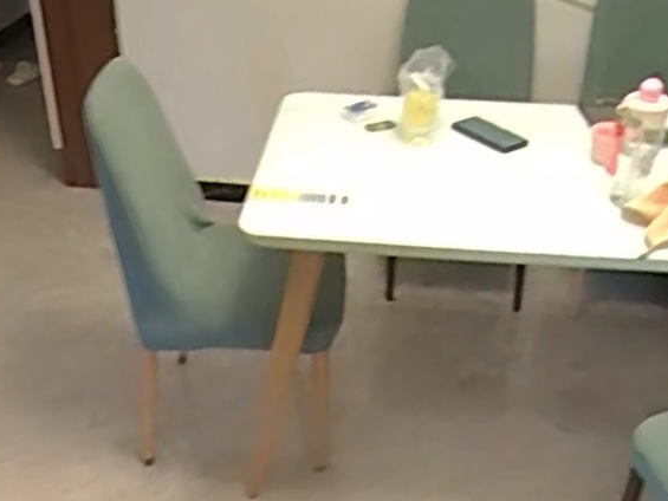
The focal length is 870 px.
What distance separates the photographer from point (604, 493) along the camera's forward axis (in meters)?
2.176

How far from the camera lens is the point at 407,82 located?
5.855 ft

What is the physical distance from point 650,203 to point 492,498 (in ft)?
2.791

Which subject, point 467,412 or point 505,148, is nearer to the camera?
point 505,148

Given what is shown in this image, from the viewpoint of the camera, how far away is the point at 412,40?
7.539 ft

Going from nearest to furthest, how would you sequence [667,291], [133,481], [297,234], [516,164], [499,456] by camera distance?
[297,234]
[516,164]
[133,481]
[499,456]
[667,291]

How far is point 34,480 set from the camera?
2017 millimetres

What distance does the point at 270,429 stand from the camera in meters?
2.044

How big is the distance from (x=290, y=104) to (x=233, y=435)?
0.829 metres

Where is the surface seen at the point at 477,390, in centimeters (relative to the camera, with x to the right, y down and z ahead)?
(40.5, 39.7, 248.5)

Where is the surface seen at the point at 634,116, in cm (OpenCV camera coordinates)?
(54.0, -24.2, 158.5)

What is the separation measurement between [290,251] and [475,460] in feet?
3.065

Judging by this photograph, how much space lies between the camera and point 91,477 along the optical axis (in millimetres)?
2016

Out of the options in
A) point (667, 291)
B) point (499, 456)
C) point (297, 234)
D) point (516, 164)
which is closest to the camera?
point (297, 234)

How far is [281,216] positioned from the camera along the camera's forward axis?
1579 mm

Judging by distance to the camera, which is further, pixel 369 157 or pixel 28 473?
pixel 28 473

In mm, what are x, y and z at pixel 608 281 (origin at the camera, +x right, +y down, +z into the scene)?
(838, 96, 2689)

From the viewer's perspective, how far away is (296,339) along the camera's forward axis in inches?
73.38

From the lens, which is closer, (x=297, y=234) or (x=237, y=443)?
(x=297, y=234)

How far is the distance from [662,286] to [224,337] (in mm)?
1496

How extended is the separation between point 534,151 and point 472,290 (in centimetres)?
86.0

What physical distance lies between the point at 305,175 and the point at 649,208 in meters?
0.676

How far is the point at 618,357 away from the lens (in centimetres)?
243.8
